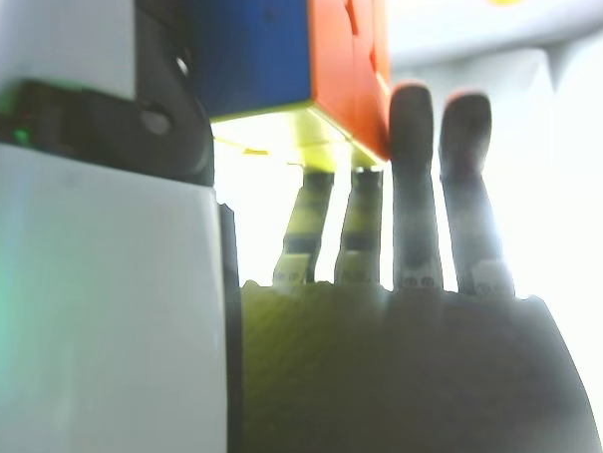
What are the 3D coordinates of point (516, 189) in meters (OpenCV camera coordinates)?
(0.207, -0.036, 0.283)

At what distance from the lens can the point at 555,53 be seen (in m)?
0.271

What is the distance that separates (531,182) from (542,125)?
0.179 feet

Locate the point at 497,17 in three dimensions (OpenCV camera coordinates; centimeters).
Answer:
(17.2, -18.4, 25.4)

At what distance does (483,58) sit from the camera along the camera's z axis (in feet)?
0.980

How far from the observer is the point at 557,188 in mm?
270

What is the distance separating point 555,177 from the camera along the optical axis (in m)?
0.271

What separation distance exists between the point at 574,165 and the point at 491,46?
0.141m

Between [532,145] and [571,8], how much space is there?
0.377 feet

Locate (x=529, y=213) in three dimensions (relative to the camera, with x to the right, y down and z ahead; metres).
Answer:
(0.218, -0.013, 0.279)

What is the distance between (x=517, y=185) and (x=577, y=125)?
7.5cm

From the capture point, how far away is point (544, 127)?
272mm

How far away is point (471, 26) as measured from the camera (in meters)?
0.269

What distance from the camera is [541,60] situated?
270 mm

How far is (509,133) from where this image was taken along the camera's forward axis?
0.927 ft

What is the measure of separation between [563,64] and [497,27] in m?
0.073

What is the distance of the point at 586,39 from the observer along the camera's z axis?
0.254 metres

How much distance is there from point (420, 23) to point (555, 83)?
14.3cm
